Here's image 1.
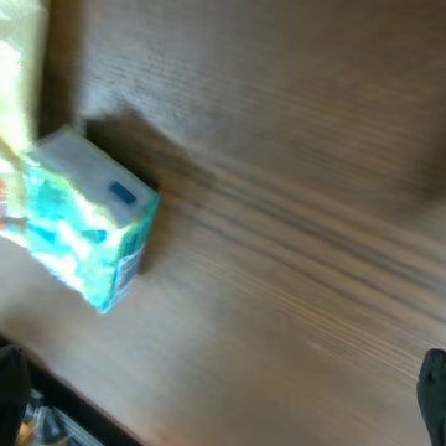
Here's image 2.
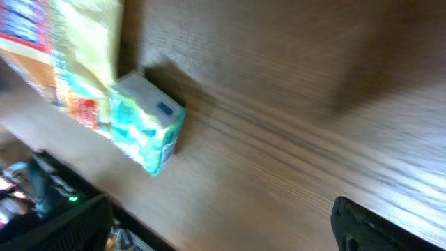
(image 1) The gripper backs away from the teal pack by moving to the right.
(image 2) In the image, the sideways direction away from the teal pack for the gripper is right.
